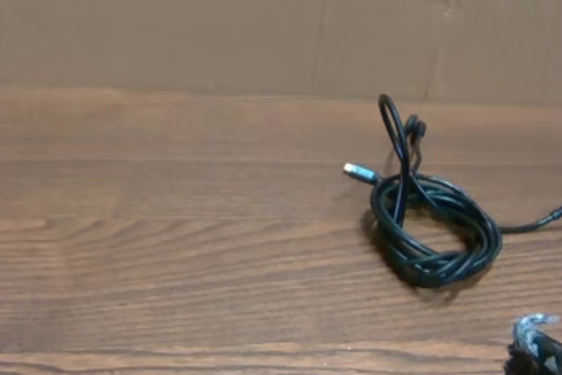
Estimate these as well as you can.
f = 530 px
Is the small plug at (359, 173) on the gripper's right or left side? I'd say right.
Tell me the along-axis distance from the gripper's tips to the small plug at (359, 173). 355 millimeters more.
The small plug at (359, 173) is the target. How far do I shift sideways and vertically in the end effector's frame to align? Move 91 millimeters right and 144 millimeters down.
